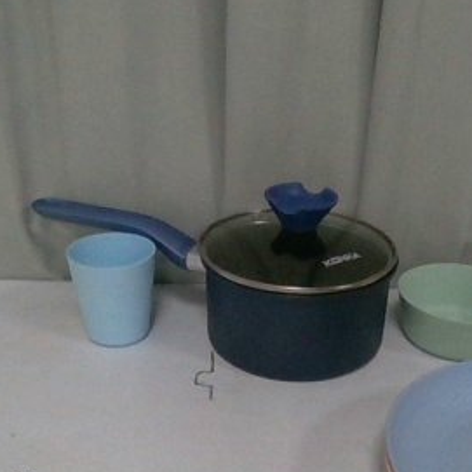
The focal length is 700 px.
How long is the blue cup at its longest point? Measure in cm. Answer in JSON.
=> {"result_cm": 10.4}
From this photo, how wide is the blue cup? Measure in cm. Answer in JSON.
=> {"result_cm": 6.4}
